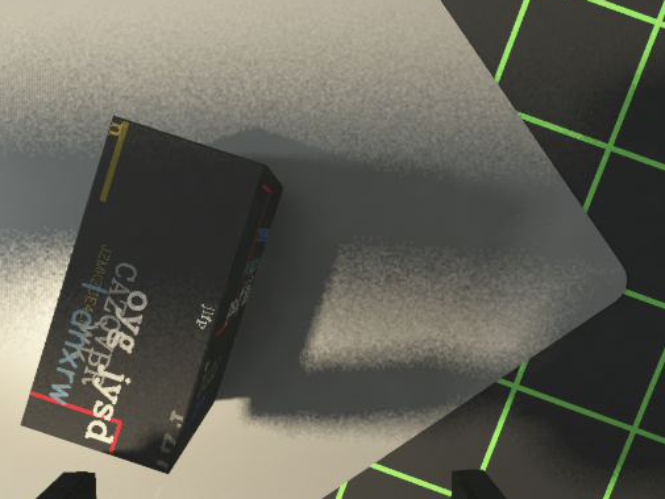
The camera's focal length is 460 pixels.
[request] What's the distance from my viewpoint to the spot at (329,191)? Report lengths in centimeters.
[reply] 20.9 centimeters or so.
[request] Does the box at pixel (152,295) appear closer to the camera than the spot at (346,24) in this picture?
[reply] Yes.
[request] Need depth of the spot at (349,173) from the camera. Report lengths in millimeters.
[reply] Depth: 209 millimeters.
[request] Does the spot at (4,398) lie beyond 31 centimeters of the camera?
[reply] No.
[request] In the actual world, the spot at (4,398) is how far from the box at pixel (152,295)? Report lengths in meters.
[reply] Roughly 0.130 meters in a straight line.
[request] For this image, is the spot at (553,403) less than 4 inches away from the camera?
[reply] No.
